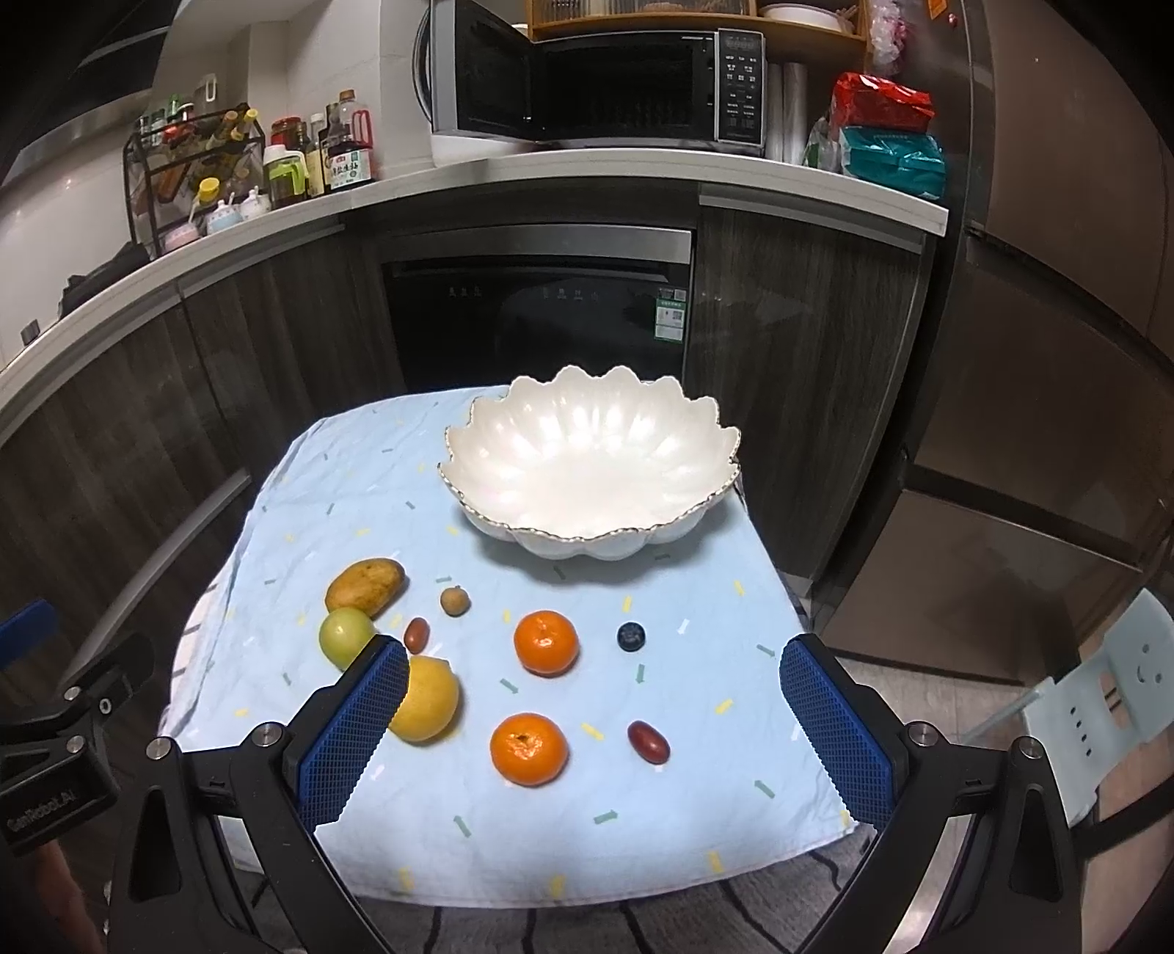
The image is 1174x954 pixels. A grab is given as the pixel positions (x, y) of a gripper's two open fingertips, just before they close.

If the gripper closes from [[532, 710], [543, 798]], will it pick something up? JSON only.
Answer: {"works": true}

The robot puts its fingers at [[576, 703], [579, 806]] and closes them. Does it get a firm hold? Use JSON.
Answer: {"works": false, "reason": "slips"}

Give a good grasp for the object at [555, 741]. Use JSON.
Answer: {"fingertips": [[482, 773], [578, 732]]}

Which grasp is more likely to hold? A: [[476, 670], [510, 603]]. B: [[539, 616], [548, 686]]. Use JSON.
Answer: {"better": "B", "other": "misses"}

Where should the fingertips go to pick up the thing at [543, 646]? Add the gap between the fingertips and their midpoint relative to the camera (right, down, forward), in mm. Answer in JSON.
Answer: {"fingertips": [[503, 656], [591, 640]], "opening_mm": 66, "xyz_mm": [-34, 103, 314]}

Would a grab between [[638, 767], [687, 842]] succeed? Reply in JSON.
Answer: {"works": false, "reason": "misses"}

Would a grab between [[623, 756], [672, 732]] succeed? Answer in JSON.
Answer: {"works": true}

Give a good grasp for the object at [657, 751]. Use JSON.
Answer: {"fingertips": [[622, 760], [672, 729]]}

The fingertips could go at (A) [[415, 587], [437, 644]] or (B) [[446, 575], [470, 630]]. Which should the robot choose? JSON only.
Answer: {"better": "B", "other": "misses"}

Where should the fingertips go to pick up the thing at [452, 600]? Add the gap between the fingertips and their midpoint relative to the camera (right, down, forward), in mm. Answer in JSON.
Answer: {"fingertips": [[421, 610], [489, 594]], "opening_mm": 58, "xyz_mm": [-112, 78, 350]}

